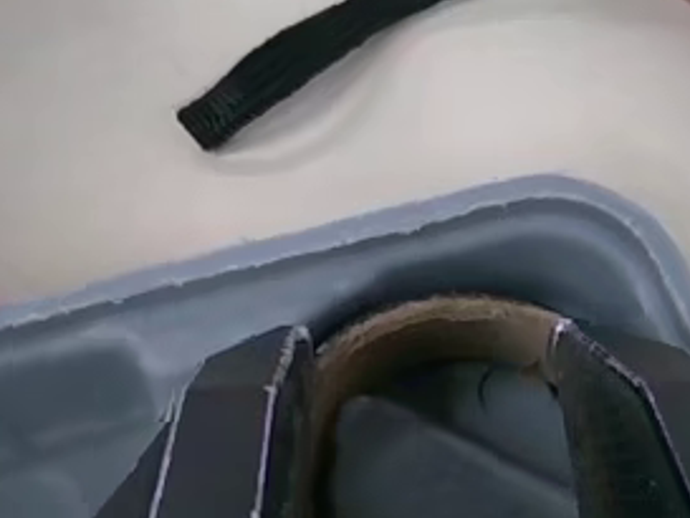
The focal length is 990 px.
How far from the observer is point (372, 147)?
14.0 centimetres

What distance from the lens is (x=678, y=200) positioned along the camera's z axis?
5.24 inches

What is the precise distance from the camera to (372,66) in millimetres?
149

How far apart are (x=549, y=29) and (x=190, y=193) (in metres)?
0.06

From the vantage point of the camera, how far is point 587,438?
0.282 feet

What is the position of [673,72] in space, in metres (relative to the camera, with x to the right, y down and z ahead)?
(0.048, -0.027, 0.146)

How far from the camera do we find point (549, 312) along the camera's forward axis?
0.11 m

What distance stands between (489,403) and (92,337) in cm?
4.5

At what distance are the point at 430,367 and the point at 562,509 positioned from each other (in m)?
0.02

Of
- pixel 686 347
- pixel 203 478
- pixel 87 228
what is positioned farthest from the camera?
pixel 87 228

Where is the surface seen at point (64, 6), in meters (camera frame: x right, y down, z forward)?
(-0.045, -0.040, 0.160)

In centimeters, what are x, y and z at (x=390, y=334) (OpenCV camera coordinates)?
(0.5, 0.8, 10.9)

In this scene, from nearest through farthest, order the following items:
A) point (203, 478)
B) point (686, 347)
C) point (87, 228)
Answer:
1. point (203, 478)
2. point (686, 347)
3. point (87, 228)

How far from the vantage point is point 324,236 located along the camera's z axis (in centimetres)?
10.9

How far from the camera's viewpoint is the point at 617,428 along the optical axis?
77mm

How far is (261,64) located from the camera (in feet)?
0.48

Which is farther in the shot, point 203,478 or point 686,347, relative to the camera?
point 686,347

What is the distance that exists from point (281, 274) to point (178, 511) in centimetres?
4.5

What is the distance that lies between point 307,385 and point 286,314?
19 millimetres

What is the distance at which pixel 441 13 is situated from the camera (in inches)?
6.06

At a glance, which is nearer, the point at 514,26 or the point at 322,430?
the point at 322,430

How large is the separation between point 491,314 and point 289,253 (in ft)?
0.07
